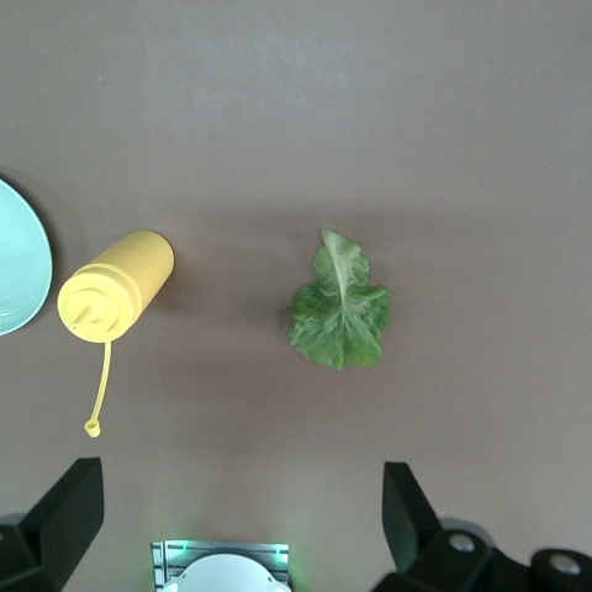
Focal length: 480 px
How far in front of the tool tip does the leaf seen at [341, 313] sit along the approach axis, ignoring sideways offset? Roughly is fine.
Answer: Looks like 0.38 m.
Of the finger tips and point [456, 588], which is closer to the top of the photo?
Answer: The finger tips are nearer the top of the photo than point [456, 588].
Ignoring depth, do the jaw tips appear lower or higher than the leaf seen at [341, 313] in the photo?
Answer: The jaw tips are lower in the photo.
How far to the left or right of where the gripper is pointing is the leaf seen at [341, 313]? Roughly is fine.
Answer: About 0.08 m to the right.
